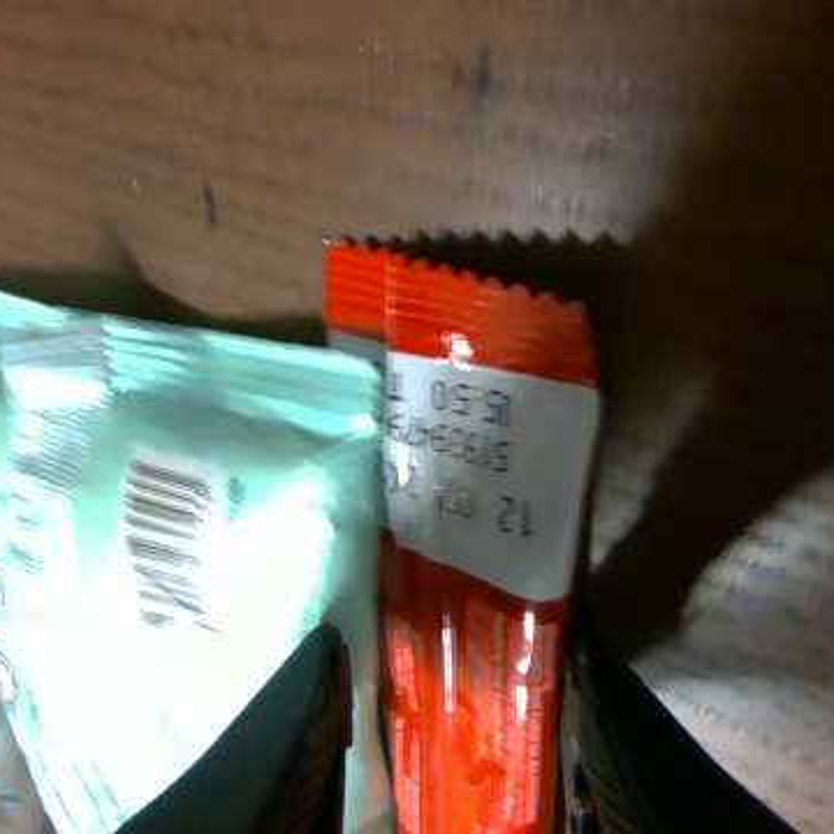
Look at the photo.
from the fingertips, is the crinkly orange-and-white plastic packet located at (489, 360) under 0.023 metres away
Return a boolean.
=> false
